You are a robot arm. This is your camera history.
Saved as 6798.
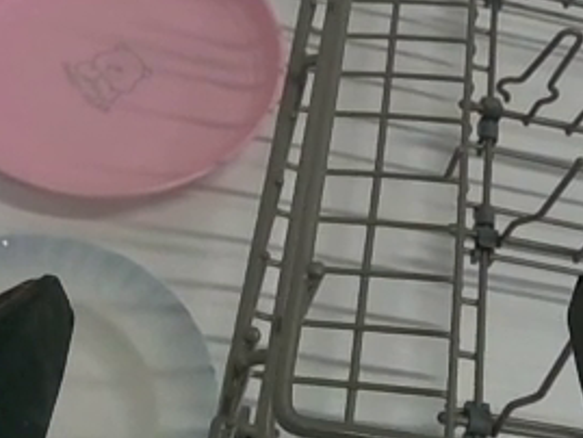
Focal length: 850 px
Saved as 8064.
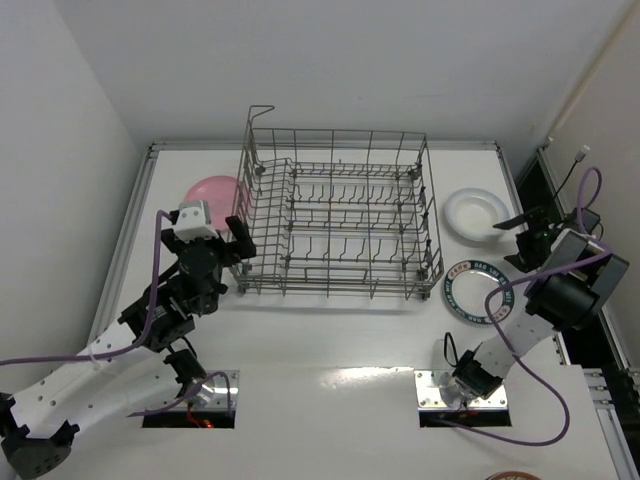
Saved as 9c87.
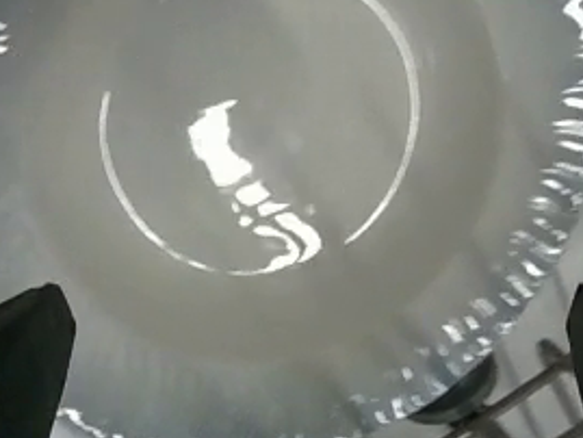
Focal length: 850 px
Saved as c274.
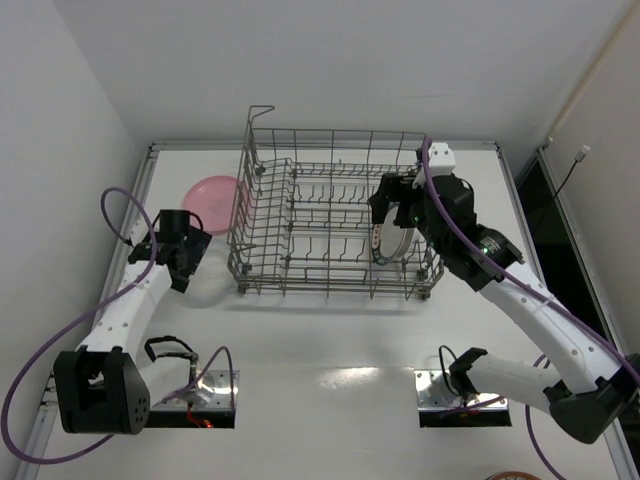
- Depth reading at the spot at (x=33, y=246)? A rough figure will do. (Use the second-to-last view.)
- 23 centimetres
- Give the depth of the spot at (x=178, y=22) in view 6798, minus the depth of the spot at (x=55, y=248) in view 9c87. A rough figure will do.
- 29 centimetres
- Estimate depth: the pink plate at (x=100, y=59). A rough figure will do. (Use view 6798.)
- 51 centimetres
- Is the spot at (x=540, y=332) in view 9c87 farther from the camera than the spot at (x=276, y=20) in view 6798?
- No
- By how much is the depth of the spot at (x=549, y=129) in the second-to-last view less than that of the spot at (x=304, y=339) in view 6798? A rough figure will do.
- 19 centimetres
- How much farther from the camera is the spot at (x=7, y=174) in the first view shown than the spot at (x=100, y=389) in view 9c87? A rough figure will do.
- 22 centimetres
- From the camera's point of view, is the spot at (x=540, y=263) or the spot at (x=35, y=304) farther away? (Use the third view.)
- The spot at (x=540, y=263)
